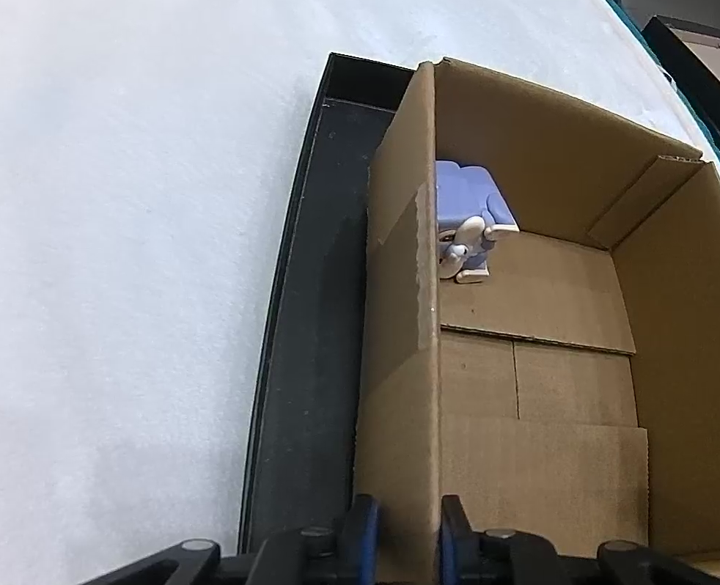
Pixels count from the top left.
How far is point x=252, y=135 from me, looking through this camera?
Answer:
11.6in.
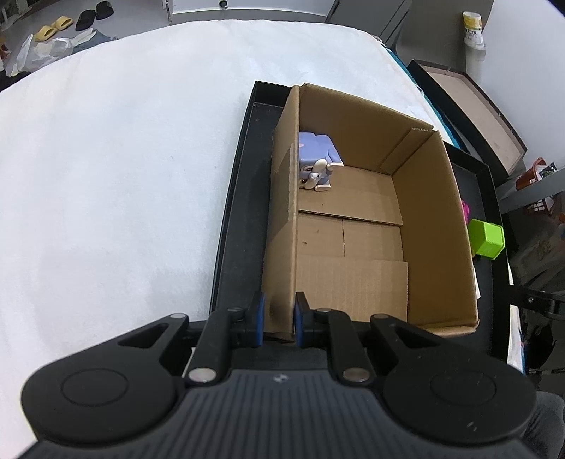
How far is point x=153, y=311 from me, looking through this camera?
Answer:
8.0in.
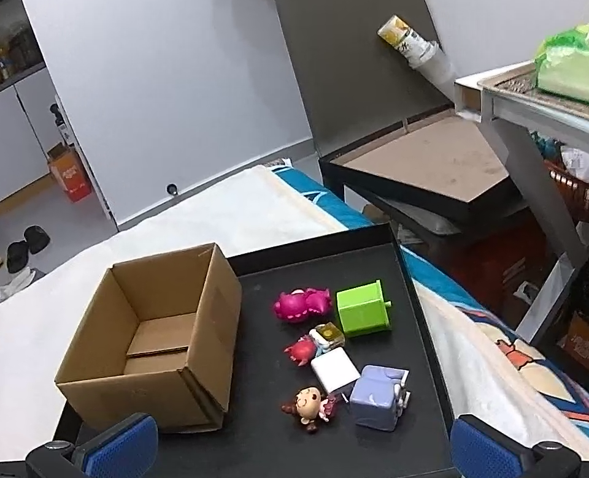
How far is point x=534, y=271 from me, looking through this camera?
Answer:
34.2in.
